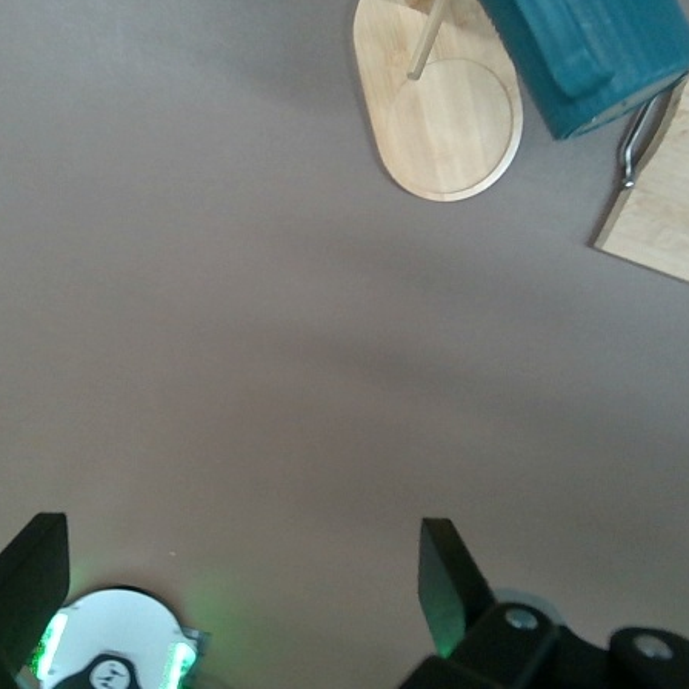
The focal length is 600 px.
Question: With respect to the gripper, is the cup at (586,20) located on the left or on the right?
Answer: right

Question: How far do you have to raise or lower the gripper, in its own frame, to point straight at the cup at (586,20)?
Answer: up: 0.196 m

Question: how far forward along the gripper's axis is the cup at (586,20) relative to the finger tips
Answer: 0.134 m

